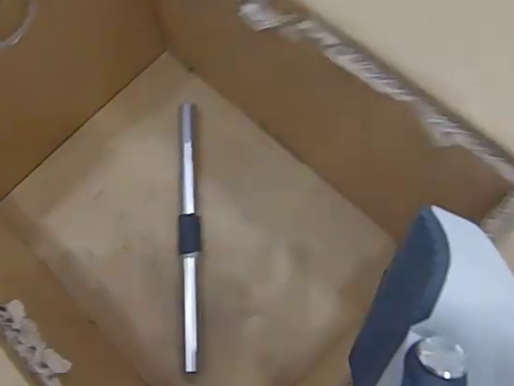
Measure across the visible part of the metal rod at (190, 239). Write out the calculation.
Actual span ≈ 22.0 cm
Endpoints: (190, 104), (190, 373)
Span in pixels = 373 - 104 = 269 px
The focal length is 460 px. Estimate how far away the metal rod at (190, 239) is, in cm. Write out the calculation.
Depth = focal length · actual span / span in pixels = 460 · 22.0 / 269 = 37.6 cm
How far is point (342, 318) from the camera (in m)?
0.344
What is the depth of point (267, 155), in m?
0.392
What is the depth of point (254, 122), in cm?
40.3
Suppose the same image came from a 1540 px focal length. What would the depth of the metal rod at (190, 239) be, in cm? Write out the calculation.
Depth = focal length · actual span / span in pixels = 1540 · 22.0 / 269 = 125.9 cm
